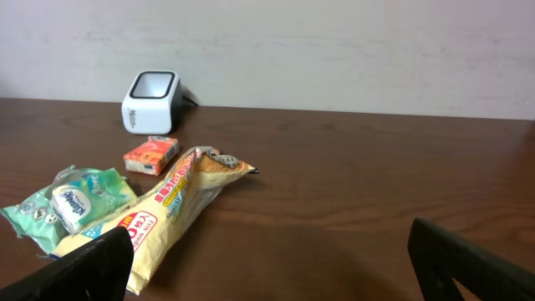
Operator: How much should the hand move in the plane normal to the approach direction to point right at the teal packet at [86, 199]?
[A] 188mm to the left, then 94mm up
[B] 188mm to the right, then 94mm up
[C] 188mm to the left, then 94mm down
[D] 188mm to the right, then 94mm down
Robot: [C] 188mm to the left, then 94mm down
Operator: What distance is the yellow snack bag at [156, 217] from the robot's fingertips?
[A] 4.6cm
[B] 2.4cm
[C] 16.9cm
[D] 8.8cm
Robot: [C] 16.9cm
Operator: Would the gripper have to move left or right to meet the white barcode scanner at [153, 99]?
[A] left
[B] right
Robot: [A] left
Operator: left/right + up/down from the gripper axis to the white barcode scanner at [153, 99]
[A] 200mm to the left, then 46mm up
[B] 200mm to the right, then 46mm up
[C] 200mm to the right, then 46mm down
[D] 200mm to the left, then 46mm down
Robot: [D] 200mm to the left, then 46mm down
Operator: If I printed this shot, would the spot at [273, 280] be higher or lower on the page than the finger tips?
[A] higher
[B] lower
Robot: [B] lower
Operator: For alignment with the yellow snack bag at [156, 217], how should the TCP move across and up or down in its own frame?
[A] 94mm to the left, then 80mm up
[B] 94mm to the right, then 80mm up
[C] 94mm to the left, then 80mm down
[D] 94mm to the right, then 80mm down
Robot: [C] 94mm to the left, then 80mm down
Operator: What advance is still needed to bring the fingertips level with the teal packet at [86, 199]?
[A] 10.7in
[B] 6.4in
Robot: [B] 6.4in
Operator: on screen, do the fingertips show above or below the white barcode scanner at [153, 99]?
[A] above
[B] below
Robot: [B] below
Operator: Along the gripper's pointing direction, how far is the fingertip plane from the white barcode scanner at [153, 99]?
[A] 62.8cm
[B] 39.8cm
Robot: [B] 39.8cm
